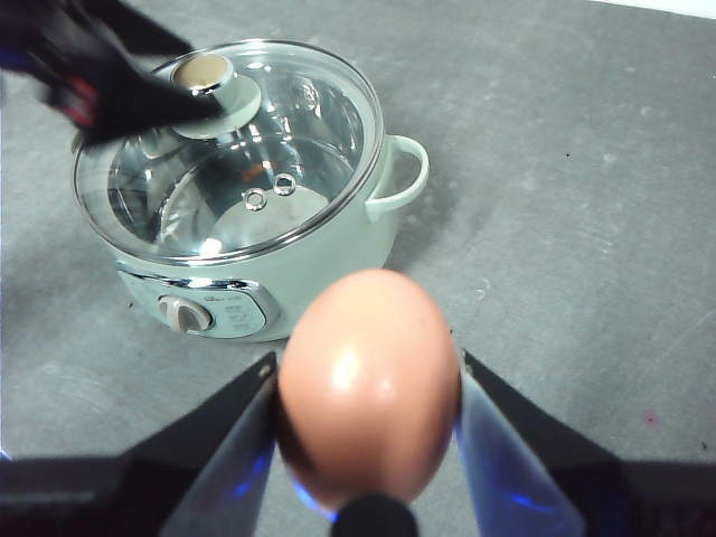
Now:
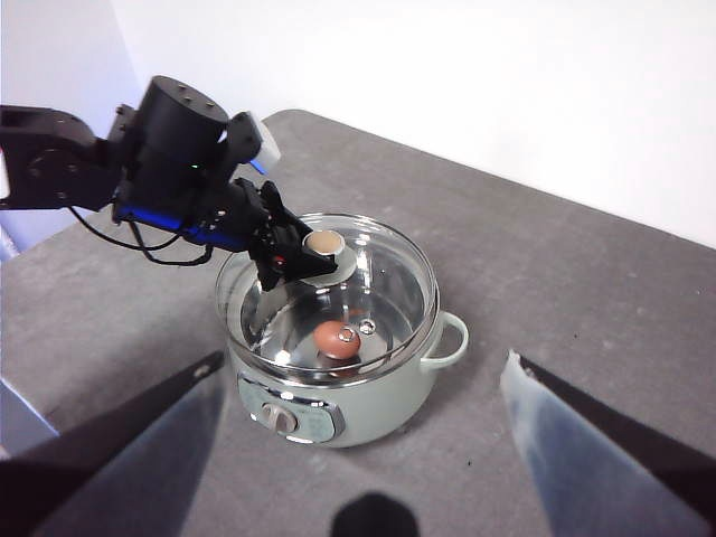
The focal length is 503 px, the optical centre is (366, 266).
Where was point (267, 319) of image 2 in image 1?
[165, 196]
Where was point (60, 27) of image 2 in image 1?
out of view
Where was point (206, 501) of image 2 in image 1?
[120, 436]
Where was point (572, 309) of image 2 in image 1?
[560, 123]
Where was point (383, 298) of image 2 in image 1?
[309, 140]
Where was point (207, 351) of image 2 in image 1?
[100, 253]
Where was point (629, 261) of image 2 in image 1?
[624, 53]
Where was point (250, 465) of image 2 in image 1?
[171, 382]
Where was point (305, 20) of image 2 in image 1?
out of view
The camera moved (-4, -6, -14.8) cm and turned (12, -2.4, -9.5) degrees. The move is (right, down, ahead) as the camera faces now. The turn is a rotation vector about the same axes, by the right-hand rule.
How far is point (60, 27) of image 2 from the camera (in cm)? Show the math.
In image 1: out of view, so can't triangulate
Depth ~ 123.9 cm
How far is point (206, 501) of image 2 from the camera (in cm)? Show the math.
In image 1: (120, 436)
Lens distortion: small
With the camera's turn undone = (120, 436) rotated by (-12, 2.4, 9.5) degrees = (90, 512)
Parallax in x = 90 - 206 = -116 px
Pixels from centre = 90 - 366 = -276 px
Depth = (focal length * move right - pixels from centre * move ahead) / parallax = (503 * (-4) - (-276) * (-14.8)) / (-116) = (-2012 - 4084.8) / (-116) = -6096.8 / (-116) = 52.6 cm
